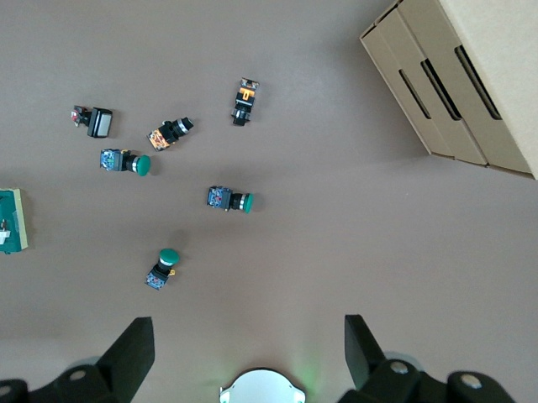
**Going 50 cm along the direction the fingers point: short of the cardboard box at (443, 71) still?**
no

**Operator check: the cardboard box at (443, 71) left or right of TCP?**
right

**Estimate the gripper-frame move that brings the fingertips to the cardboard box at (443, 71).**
21.3 cm to the right, 18.6 cm up, 23.0 cm forward

